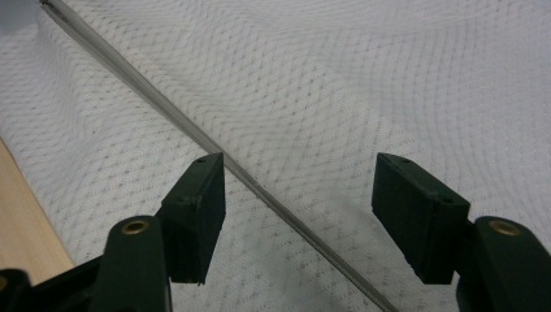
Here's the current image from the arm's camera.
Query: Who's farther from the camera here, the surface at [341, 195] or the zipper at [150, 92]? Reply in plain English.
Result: Probably the zipper at [150, 92].
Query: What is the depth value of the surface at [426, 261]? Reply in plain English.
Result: It's roughly 2.9 in from the lens.
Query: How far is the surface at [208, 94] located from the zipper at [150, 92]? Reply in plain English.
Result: It's about 1.4 in.
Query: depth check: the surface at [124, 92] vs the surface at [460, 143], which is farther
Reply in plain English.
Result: That would be the surface at [124, 92].
